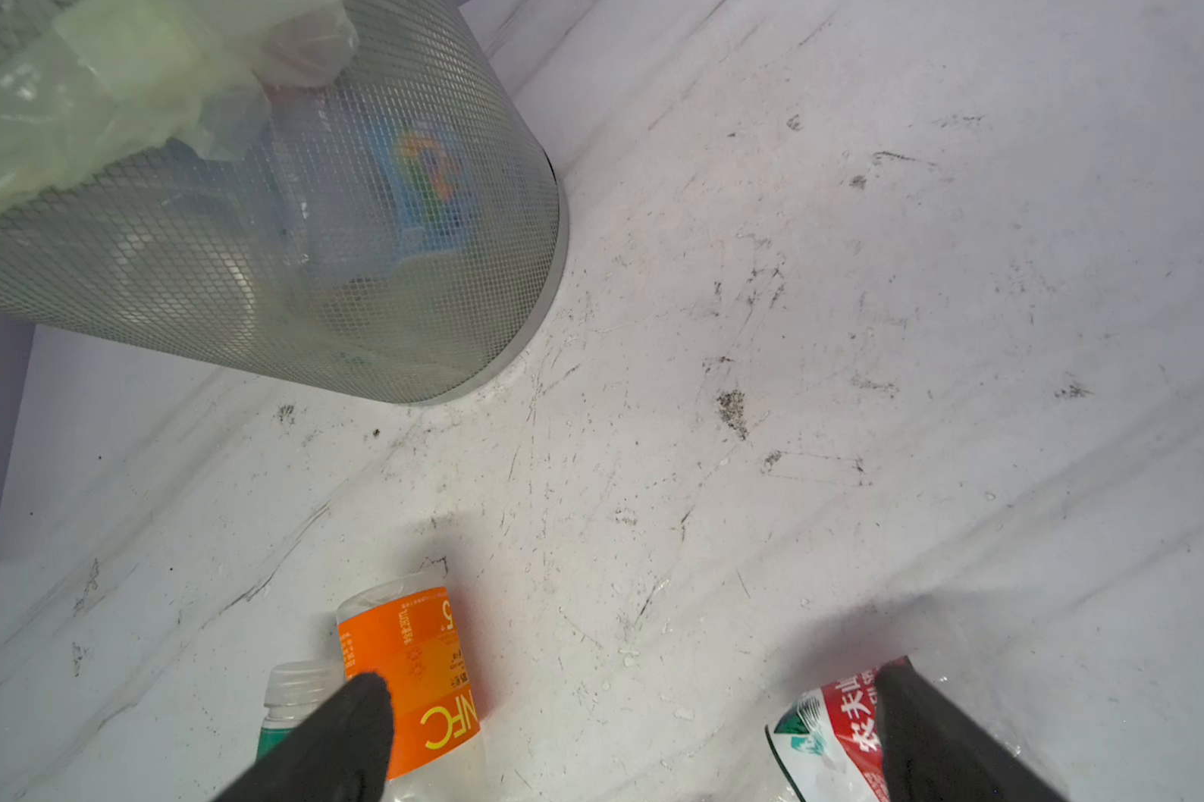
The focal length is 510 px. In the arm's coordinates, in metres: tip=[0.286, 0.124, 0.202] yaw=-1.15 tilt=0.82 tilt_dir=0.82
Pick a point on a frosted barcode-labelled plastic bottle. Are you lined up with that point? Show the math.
Frosted barcode-labelled plastic bottle: at (394, 623)
Spot straight below the gripper: (759, 604)
Offset right in the picture ≈ -0.180 m
Offset up in the picture ≈ -0.009 m
Picture right, in the arm's axes = (cos(yaw), sin(yaw)) = (cos(-1.15), sin(-1.15)) = (0.408, -0.913)
Picture up, in the arm's axes = (-sin(yaw), cos(yaw)) = (0.913, 0.408)
Move = offset right * picture right + offset up * picture up = -0.180 * (0.408, -0.913) + (-0.009) * (0.913, 0.408) = (-0.082, 0.161) m
Target = tip + move = (0.286, 0.124) + (-0.082, 0.161) = (0.204, 0.285) m
Length of the move = sqrt((-0.082)^2 + 0.161^2) = 0.181 m
Lined up (within 0.02 m)? 0.181 >= 0.02, so no
